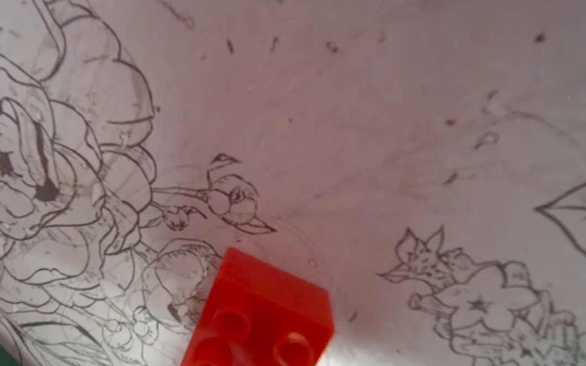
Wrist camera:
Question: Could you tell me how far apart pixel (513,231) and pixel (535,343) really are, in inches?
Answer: Just about 1.2 inches.

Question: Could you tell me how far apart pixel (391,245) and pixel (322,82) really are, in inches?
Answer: Just about 1.7 inches.

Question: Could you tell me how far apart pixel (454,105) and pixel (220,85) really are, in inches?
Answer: Just about 2.2 inches.

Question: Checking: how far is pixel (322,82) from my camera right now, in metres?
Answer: Roughly 0.099 metres from the viewpoint.

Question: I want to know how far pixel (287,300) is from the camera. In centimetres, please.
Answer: Roughly 9.5 centimetres from the viewpoint.

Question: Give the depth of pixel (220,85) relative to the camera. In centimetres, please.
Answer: Pixel (220,85) sits about 9.9 centimetres away.

